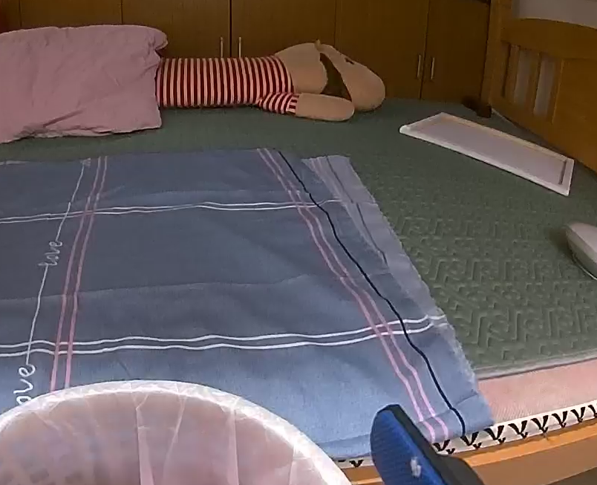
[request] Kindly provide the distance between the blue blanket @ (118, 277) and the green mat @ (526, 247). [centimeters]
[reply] 65.0 cm.
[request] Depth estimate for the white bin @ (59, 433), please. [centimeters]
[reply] 26.3 cm.
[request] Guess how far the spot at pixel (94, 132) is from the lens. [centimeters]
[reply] 98.9 cm.
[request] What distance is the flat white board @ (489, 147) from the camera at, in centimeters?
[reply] 123.2 cm.
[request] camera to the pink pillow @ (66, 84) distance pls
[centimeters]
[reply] 100.3 cm.
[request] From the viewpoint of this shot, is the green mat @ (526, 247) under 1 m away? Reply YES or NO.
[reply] YES.
